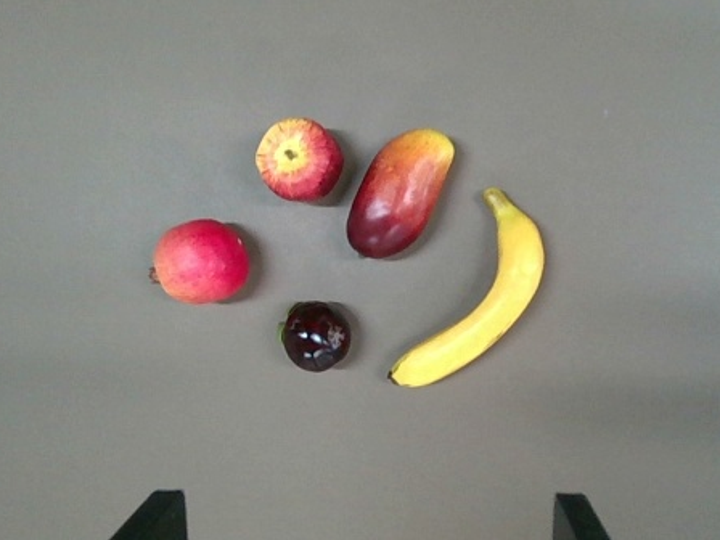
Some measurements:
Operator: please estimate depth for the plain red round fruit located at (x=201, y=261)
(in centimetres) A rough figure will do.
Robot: It's about 54 cm away.
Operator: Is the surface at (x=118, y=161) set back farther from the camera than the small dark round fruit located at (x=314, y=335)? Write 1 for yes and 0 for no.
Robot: 1
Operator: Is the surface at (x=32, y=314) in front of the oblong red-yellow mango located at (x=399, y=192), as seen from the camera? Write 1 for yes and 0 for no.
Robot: 0
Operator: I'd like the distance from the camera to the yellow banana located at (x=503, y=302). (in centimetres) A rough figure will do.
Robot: It's 51 cm away.
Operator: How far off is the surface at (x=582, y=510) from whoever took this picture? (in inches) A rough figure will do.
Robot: 5 in, roughly.
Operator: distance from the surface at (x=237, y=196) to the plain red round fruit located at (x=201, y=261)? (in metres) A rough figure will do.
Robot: Looks like 0.09 m.
